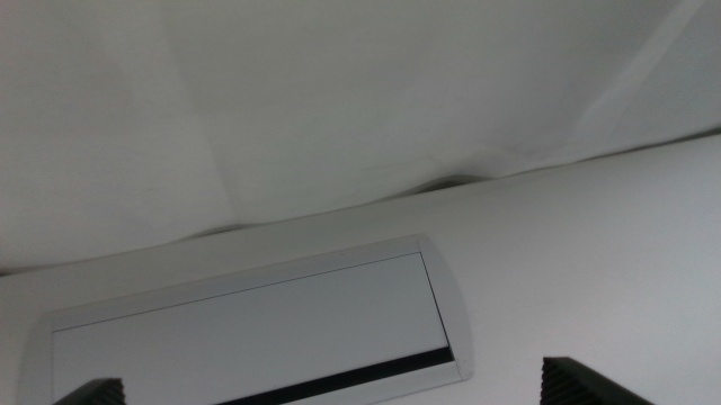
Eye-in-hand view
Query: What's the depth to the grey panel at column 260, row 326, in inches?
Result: 16 inches
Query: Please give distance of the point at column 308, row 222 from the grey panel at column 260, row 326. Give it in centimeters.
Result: 10 centimeters
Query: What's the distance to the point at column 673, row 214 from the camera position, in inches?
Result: 18 inches
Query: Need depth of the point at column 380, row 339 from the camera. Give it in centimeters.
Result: 41 centimeters
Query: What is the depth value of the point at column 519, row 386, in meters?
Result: 0.40 meters
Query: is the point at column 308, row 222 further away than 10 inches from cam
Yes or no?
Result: Yes
